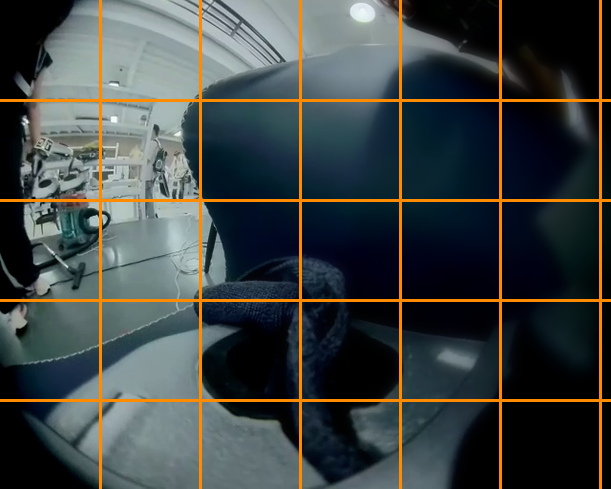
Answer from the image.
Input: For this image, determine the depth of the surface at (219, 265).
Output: 927 millimeters
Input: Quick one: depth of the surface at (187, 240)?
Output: 1135 millimeters
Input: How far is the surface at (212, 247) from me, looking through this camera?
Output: 777 millimeters
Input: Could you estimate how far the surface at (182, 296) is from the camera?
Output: 589 millimeters
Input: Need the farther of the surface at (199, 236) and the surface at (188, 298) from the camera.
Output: the surface at (199, 236)
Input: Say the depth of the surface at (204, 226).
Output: 1555 millimeters
